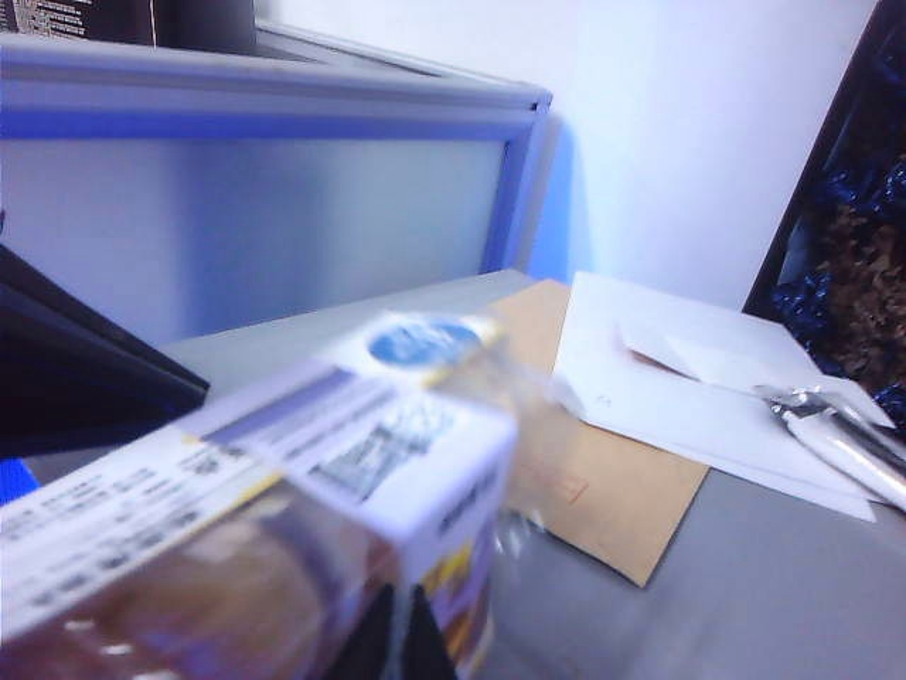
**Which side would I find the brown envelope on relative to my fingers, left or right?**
Should be right.

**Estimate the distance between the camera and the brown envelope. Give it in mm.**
Roughly 238 mm.

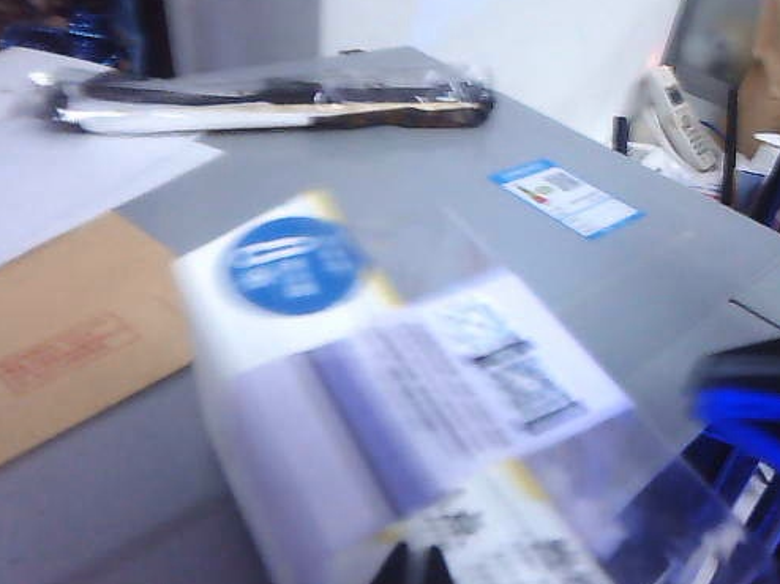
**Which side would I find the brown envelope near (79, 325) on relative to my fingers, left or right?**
Should be left.

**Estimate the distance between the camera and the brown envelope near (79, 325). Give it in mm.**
Roughly 216 mm.

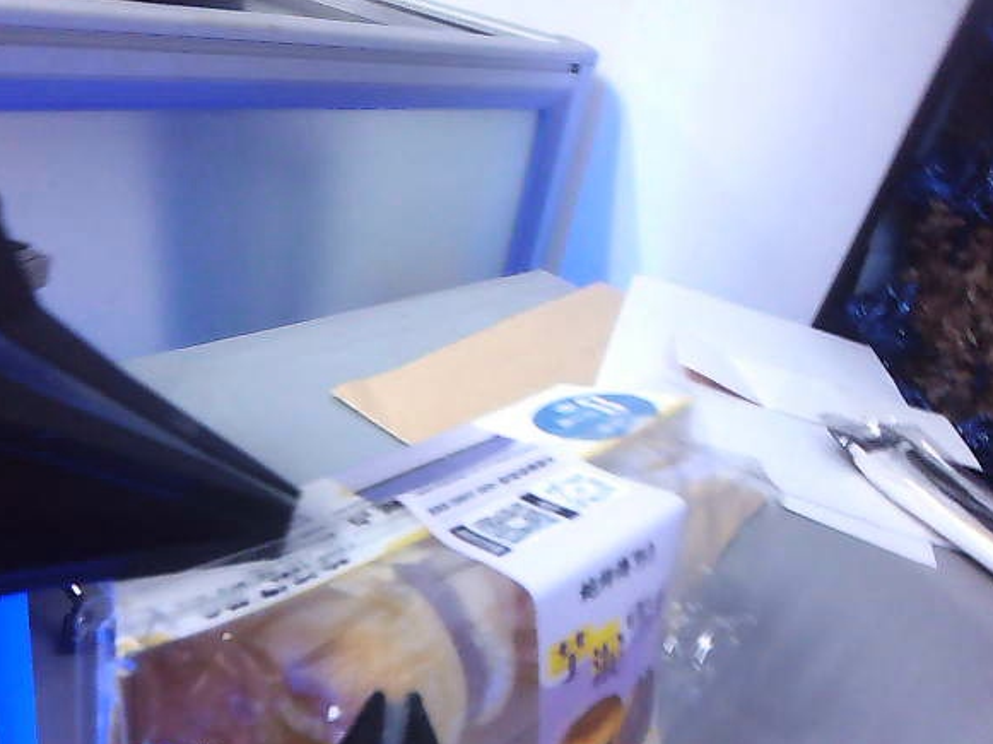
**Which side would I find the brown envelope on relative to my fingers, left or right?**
Should be right.

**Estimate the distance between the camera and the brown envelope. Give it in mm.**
Roughly 375 mm.

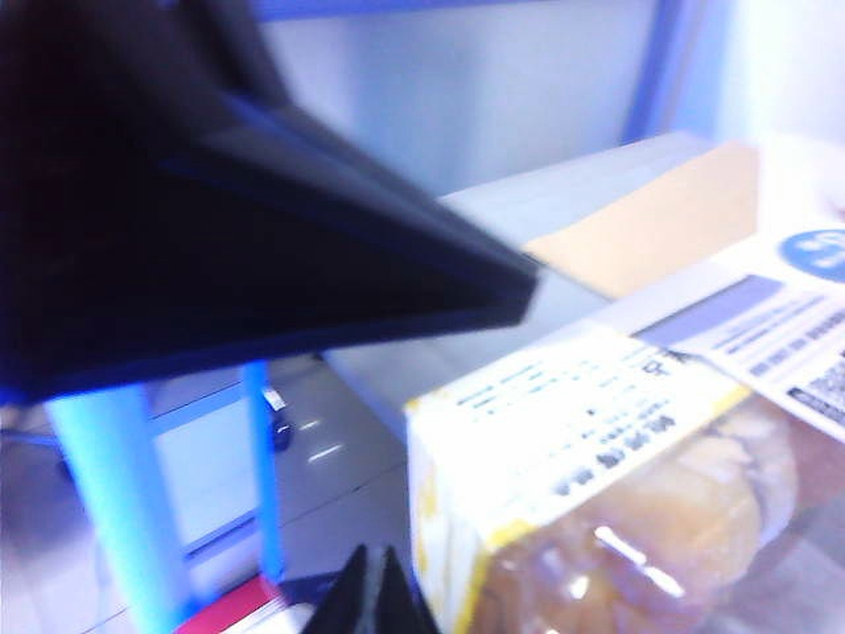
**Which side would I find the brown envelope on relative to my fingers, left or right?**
Should be right.

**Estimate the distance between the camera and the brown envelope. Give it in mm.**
Roughly 301 mm.

